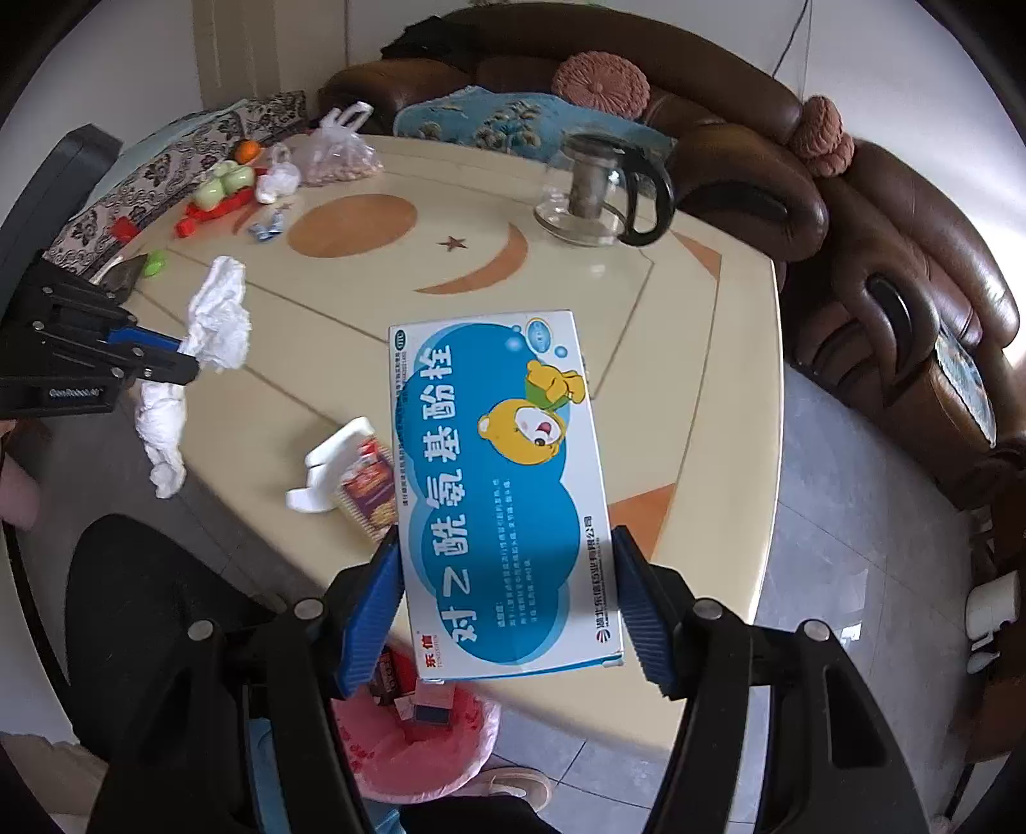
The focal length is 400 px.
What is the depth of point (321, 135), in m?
0.53
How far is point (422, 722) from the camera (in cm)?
49.0
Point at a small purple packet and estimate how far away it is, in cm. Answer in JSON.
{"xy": [369, 494], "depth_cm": 27.5}
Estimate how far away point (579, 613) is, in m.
0.10
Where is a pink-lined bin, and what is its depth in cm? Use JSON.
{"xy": [417, 751], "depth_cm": 43.6}
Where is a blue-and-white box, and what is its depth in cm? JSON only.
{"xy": [507, 494], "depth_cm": 10.7}
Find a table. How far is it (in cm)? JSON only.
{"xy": [719, 385], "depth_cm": 39.1}
